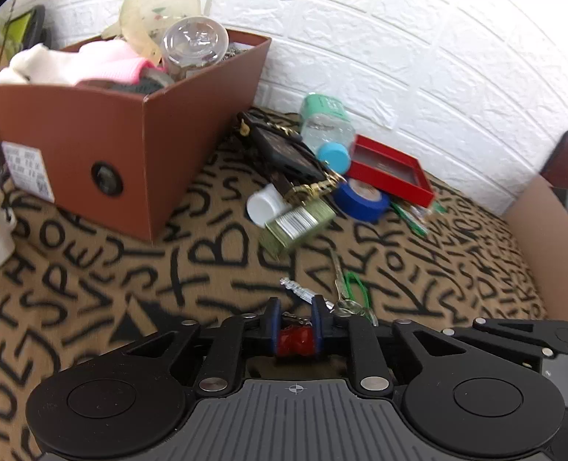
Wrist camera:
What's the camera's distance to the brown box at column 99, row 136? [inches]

4.7 inches

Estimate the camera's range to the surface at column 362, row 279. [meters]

0.209 meters

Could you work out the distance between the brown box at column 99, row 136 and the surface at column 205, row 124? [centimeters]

9.5 centimeters

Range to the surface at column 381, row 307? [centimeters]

19.5 centimeters

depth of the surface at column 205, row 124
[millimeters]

200 millimeters

